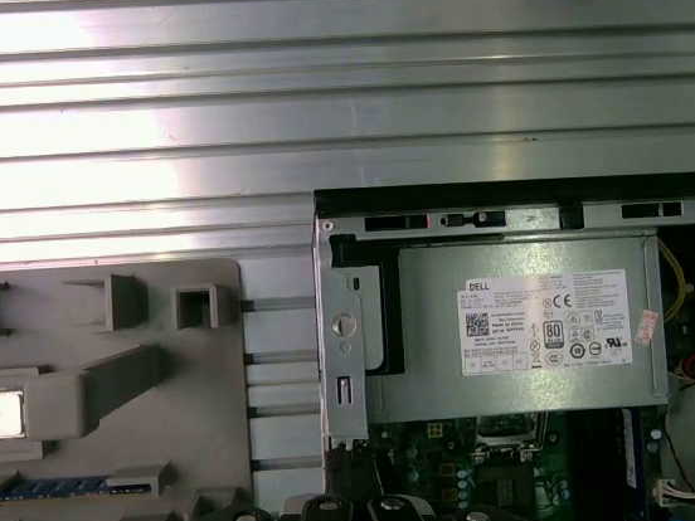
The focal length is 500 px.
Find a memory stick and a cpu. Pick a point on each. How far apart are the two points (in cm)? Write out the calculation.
Memory stick: pixel (45, 487), depth ~ 34.8 cm
Cpu: pixel (1, 414), depth ~ 35.1 cm
Offset in the image plane ~ 6.1 cm
Depth offset = 35.1 - 34.8 = 0.3 cm
Distance = sqrt(offset in the image plane**2 + depth offset**2) = sqrt(6.1**2 + 0.3**2) = 6.1 cm
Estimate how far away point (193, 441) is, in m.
0.367
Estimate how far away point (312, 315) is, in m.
0.377
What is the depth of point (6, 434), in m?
0.351
